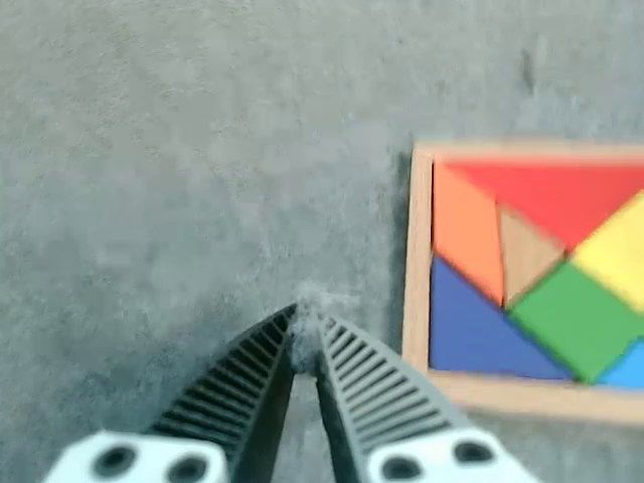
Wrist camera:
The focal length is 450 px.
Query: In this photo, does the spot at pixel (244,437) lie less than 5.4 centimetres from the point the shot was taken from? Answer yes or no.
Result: No
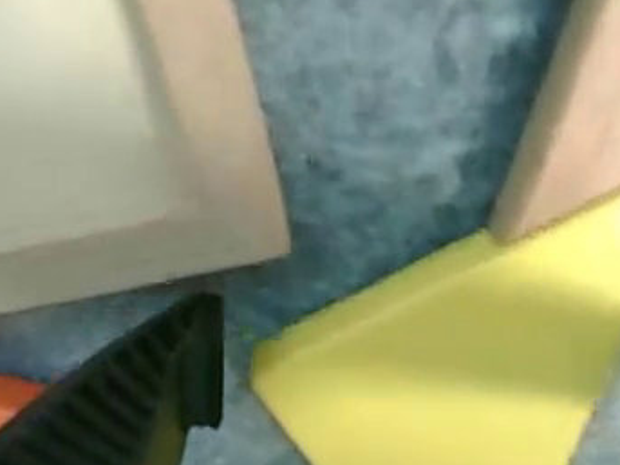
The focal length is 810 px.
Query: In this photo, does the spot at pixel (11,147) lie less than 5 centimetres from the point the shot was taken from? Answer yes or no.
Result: No
